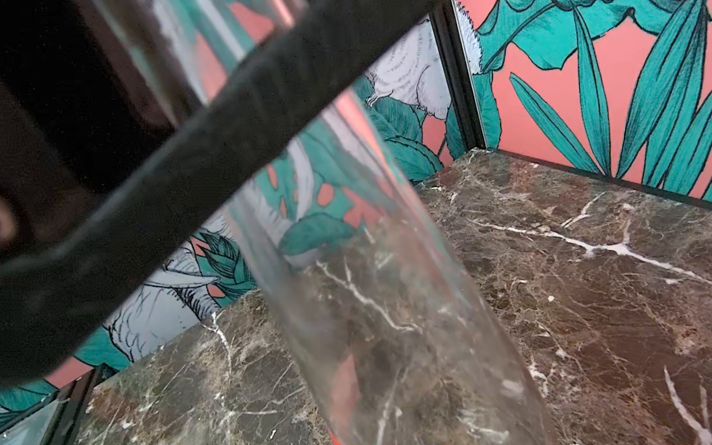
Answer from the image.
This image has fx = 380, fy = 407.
[INFO] viewer distance to point (569, 421): 23.9 centimeters
[INFO] viewer distance to point (651, 319): 27.0 centimeters
[INFO] viewer distance to point (152, 314): 61.6 centimeters
[INFO] viewer distance to point (478, 217): 48.9 centimeters
